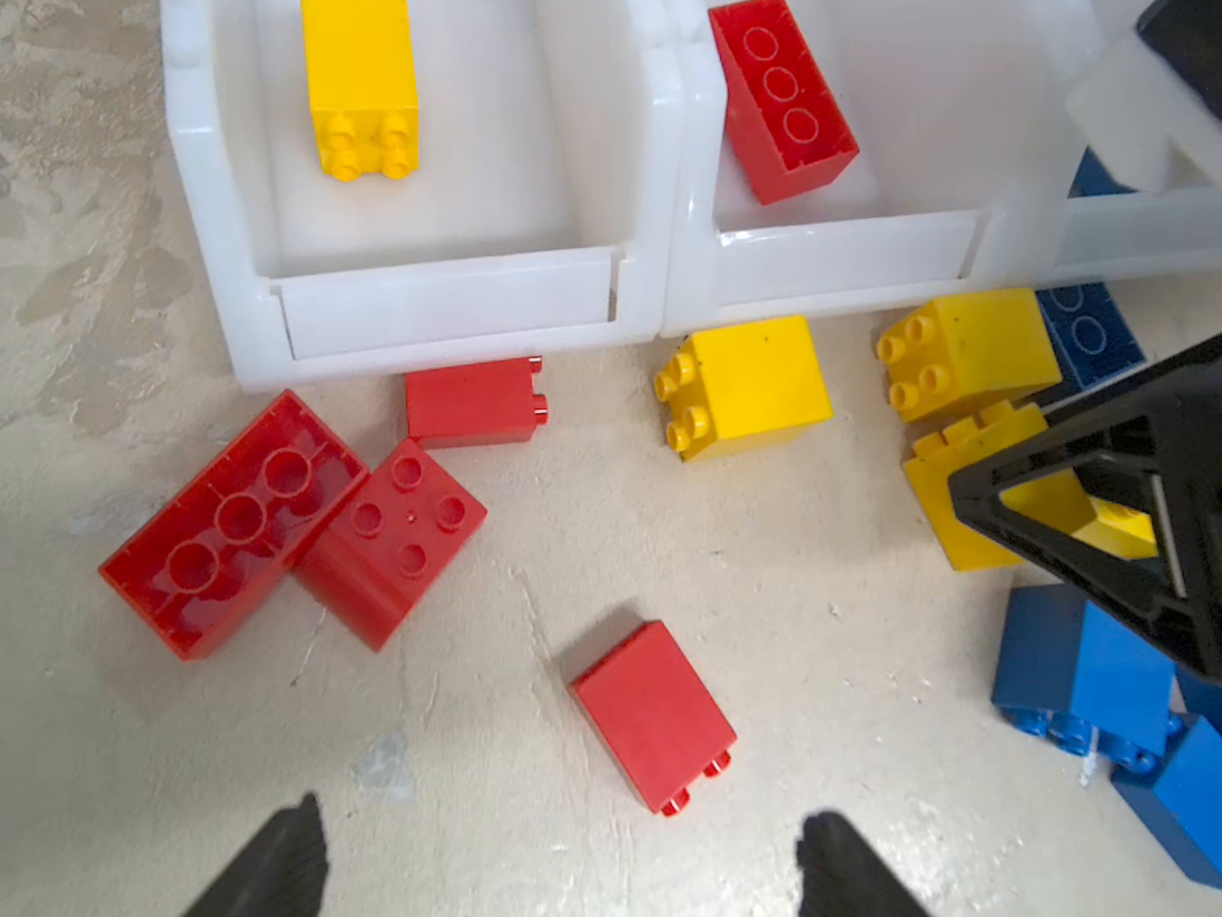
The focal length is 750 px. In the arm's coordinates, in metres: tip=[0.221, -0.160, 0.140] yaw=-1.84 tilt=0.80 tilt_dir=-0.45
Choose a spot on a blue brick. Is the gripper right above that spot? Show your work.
Blue brick: at (1205, 807)
Spot straight below the gripper: (492, 772)
Error right in the picture ~ 0.218 m
Error up in the picture ~ -0.013 m
Picture right, in the arm's axes = (cos(yaw), sin(yaw)) = (cos(-1.84), sin(-1.84)) = (-0.266, -0.964)
Picture up, in the arm's axes = (-sin(yaw), cos(yaw)) = (0.964, -0.266)
Move = error right * picture right + error up * picture up = 0.218 * (-0.266, -0.964) + (-0.013) * (0.964, -0.266) = (-0.071, -0.207) m
Target = tip + move = (0.221, -0.160) + (-0.071, -0.207) = (0.150, -0.367) m
Length of the move = sqrt((-0.071)**2 + (-0.207)**2) = 0.219 m
Lined up (within 0.02 m)? 0.219 >= 0.02, so no
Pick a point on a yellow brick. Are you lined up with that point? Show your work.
Yellow brick: at (360, 56)
Spot straight below the gripper: (492, 772)
Error right in the picture ~ -0.048 m
Error up in the picture ~ 0.188 m
Picture right, in the arm's axes = (cos(yaw), sin(yaw)) = (cos(-1.84), sin(-1.84)) = (-0.266, -0.964)
Picture up, in the arm's axes = (-sin(yaw), cos(yaw)) = (0.964, -0.266)
Move = error right * picture right + error up * picture up = -0.048 * (-0.266, -0.964) + 0.188 * (0.964, -0.266) = (0.194, -0.004) m
Target = tip + move = (0.221, -0.160) + (0.194, -0.004) = (0.415, -0.164) m
Length of the move = sqrt(0.194**2 + (-0.004)**2) = 0.194 m
Lined up (within 0.02 m)? 0.194 >= 0.02, so no
